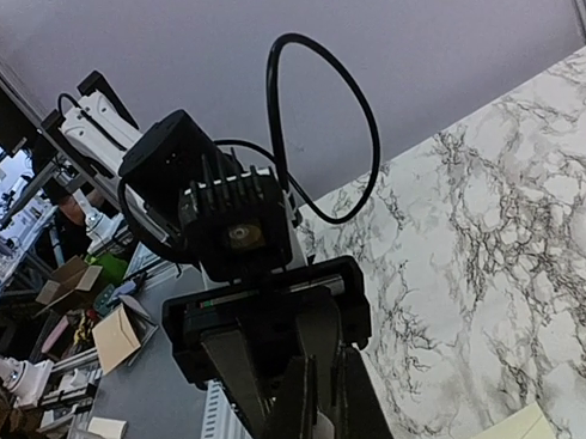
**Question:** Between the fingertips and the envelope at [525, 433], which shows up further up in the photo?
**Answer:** the fingertips

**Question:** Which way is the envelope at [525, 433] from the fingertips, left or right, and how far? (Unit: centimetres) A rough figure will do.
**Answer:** right by 20 centimetres

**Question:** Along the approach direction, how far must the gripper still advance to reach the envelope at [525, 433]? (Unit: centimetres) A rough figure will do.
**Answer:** 9 centimetres

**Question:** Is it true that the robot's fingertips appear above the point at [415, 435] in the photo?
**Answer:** yes

